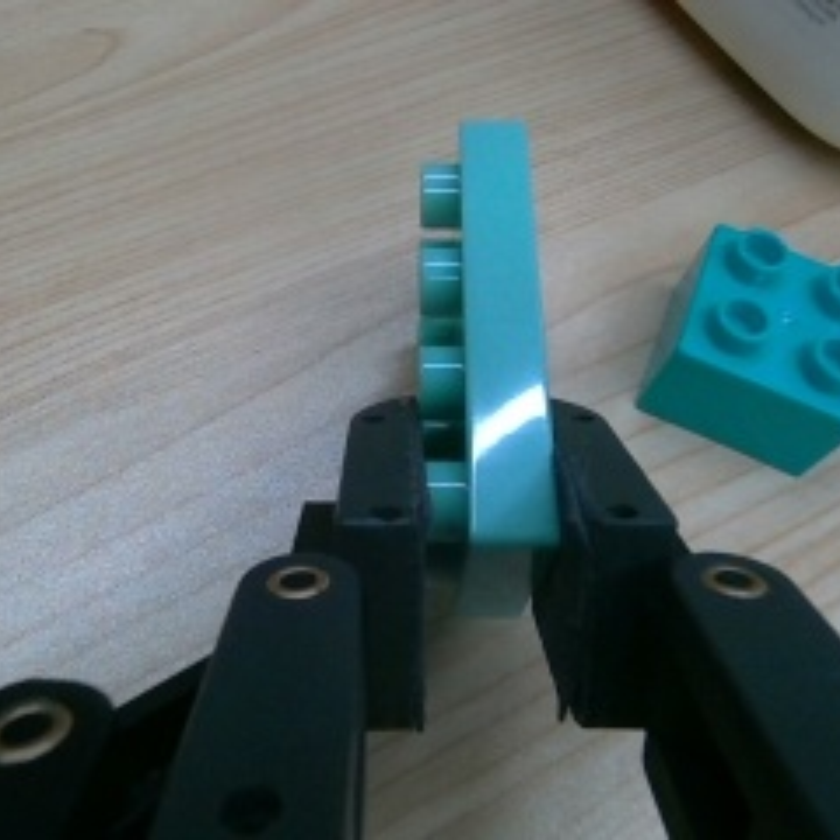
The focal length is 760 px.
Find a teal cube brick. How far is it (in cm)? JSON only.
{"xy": [764, 348], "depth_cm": 12.3}
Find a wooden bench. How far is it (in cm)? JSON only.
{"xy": [5, 264], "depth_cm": 13.8}
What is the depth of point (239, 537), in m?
0.12
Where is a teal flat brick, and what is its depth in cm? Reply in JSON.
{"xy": [502, 369], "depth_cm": 8.4}
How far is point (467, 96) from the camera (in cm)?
17.3
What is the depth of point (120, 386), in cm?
12.9
